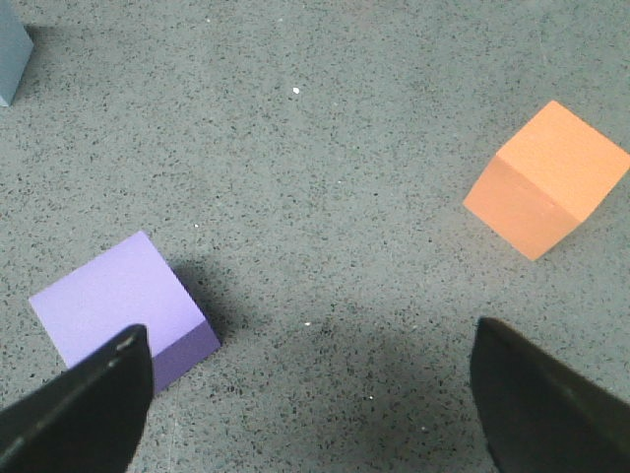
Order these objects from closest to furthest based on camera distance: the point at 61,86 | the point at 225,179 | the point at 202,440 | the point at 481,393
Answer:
the point at 481,393, the point at 202,440, the point at 225,179, the point at 61,86

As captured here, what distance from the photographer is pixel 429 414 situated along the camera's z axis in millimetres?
275

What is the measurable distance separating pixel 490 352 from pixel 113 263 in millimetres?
192

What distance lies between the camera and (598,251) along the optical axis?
32.5 cm

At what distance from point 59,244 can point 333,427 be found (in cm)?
20.0

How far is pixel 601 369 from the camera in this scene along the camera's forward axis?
0.956 feet

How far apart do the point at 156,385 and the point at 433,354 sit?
0.519ft

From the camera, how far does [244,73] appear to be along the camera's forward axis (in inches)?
14.71

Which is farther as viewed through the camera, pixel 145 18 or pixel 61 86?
pixel 145 18

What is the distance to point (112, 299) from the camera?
0.233 metres

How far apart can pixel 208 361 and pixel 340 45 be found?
0.262 metres

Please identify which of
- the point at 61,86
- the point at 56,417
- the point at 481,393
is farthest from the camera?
the point at 61,86

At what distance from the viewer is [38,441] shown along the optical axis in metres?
0.070

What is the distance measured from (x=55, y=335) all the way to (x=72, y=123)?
7.04 inches

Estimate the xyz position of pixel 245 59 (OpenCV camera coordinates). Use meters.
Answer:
(-0.052, -0.129, 0.380)

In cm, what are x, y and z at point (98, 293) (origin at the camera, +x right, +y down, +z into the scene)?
(-10.2, 3.3, 23.4)

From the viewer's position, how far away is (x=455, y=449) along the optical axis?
0.268 m

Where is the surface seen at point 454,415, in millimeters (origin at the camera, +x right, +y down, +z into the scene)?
(80, 107, 276)

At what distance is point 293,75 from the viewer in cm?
37.6

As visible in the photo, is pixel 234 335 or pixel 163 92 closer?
pixel 234 335

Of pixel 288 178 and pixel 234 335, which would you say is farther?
pixel 288 178

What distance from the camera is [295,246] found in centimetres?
31.4

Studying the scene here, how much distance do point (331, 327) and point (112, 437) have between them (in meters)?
0.205
